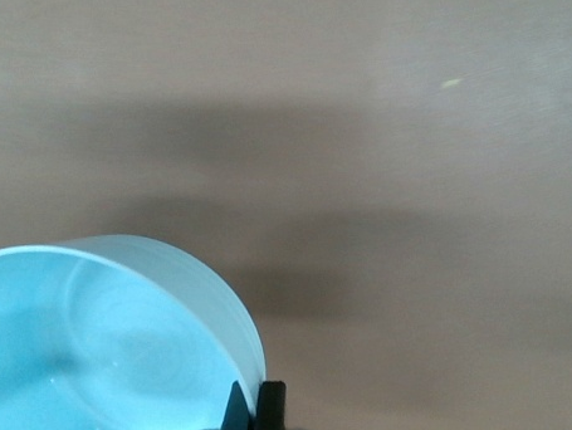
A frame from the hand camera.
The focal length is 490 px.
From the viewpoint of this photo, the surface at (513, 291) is 25.1 centimeters away.
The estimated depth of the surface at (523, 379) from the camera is 25.9 centimeters.
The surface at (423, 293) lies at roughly 26.0 centimeters from the camera.
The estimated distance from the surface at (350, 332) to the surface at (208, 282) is 13.3 centimeters.
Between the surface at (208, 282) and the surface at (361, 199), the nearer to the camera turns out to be the surface at (208, 282).
